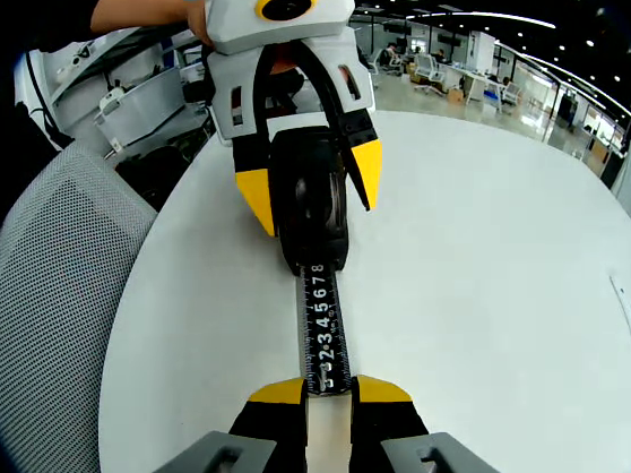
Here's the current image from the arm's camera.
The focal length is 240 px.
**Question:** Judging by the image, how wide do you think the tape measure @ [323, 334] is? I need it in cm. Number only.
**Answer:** 2.3

